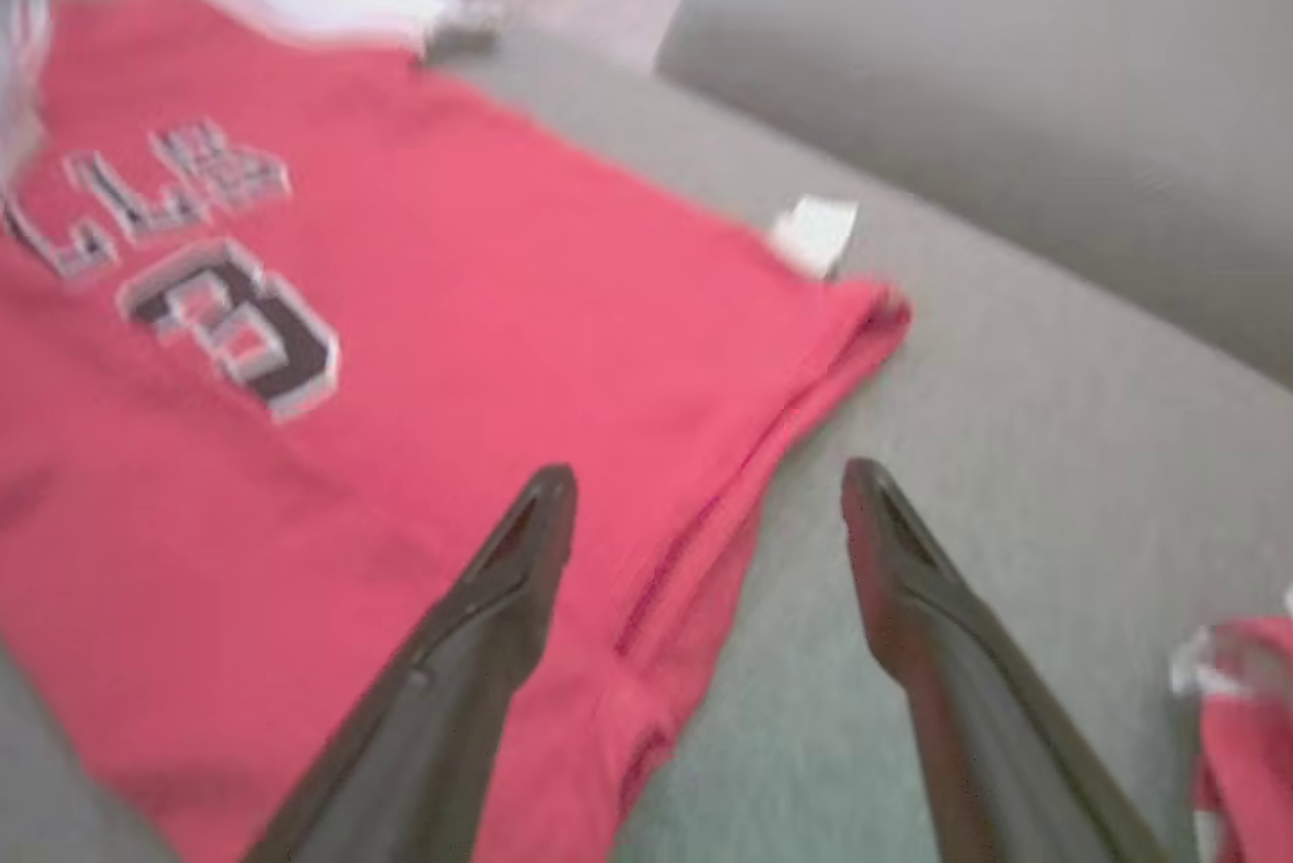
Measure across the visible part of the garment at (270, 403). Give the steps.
Actual size ≈ 24.7 cm
Edges: (59, 716), (481, 93)
Size in the image = √((481 − 59)² + (716 − 93)²) = 752 px
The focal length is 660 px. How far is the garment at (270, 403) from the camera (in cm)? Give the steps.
Distance = focal length × actual size ÷ size in the image = 660 × 24.7 ÷ 752 = 21.7 cm
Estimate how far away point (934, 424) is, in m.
0.216
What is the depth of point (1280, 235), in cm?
38.0
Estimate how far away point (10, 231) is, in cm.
21.5
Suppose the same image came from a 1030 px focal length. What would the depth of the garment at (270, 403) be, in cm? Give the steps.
Distance = focal length × actual size ÷ size in the image = 1030 × 24.7 ÷ 752 = 33.8 cm
